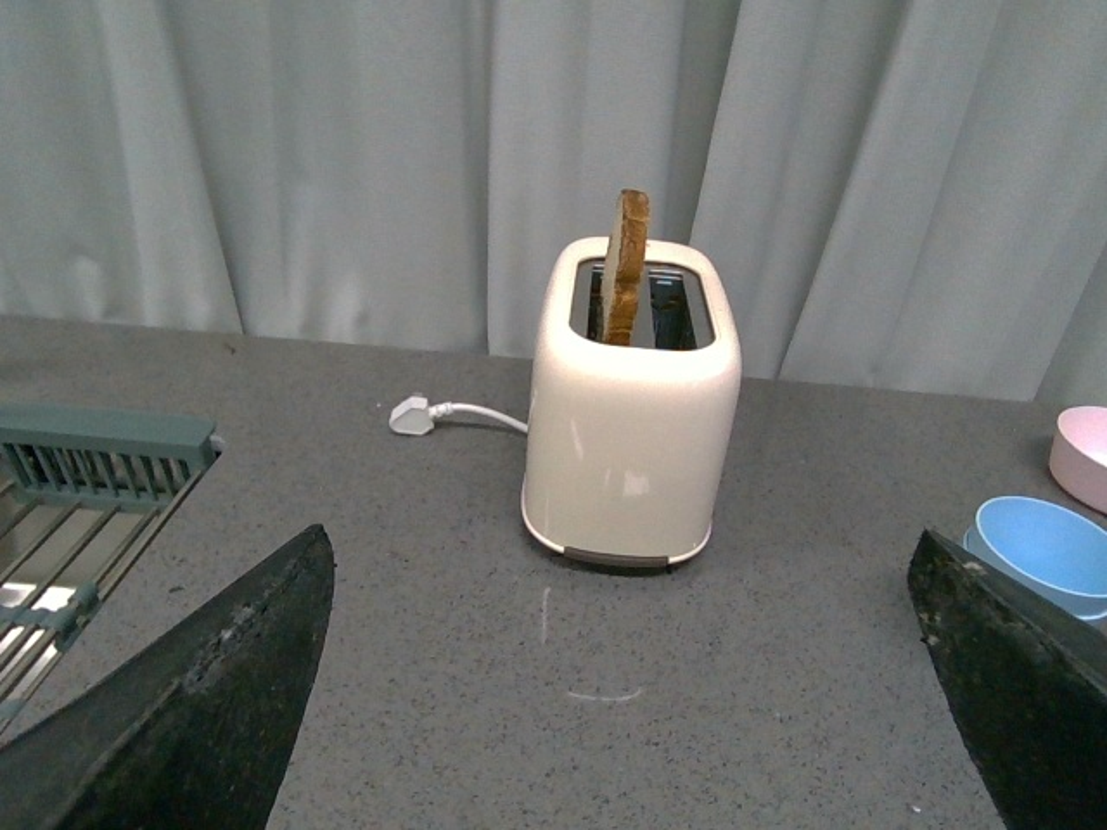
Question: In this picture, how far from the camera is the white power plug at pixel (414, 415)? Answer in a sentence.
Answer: From the viewpoint of this photo, the white power plug at pixel (414, 415) is 23.6 in away.

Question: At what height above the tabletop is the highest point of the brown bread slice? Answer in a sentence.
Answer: Measured up from the tabletop, the highest point of the brown bread slice is at 9.2 in.

